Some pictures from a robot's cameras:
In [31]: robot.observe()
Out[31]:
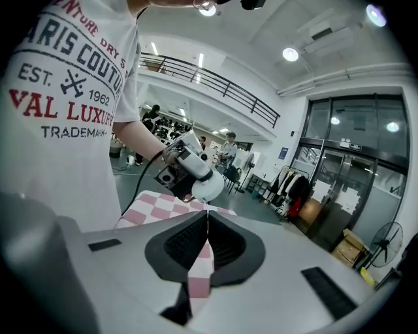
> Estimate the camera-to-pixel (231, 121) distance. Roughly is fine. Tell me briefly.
I'd say 13 feet.
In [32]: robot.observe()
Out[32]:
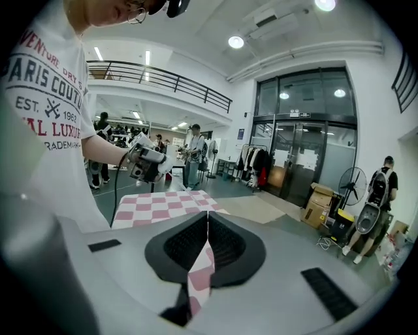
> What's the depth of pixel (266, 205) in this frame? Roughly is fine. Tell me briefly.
7 feet from the camera.
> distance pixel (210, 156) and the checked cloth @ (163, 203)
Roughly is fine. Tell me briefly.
They're about 12 feet apart.
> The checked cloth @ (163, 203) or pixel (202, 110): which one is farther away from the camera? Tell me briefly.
It would be pixel (202, 110).
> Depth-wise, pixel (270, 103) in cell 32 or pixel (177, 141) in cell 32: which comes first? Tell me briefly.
Pixel (270, 103) in cell 32 is nearer.
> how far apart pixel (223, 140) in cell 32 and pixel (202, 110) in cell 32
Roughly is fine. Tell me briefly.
~6 feet
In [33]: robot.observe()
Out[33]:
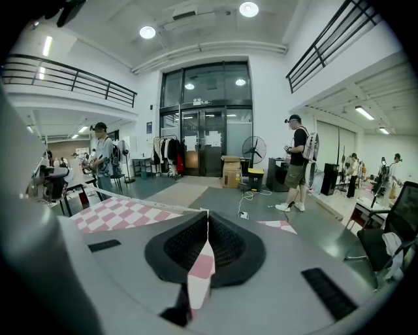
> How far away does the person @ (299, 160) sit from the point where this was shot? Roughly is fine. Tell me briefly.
Looks like 4 feet.
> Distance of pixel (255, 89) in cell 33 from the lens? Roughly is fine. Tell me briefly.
Roughly 8 feet.
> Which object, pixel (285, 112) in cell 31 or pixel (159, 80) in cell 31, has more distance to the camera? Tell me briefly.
Pixel (285, 112) in cell 31 is deeper.
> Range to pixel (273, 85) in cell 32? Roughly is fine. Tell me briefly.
Pixel (273, 85) in cell 32 sits about 9 feet away.
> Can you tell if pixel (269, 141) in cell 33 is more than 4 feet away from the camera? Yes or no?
yes
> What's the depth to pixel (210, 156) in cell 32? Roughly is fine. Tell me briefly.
Somewhere near 14 feet.
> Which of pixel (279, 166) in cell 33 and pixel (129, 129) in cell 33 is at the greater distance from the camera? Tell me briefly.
I'd go with pixel (129, 129) in cell 33.
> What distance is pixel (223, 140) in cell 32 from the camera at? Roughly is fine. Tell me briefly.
I'd say 15 feet.
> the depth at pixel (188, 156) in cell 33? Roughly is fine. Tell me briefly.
Approximately 12 feet.
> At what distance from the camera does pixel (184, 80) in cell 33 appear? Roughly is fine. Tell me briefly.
Estimated at 11 feet.
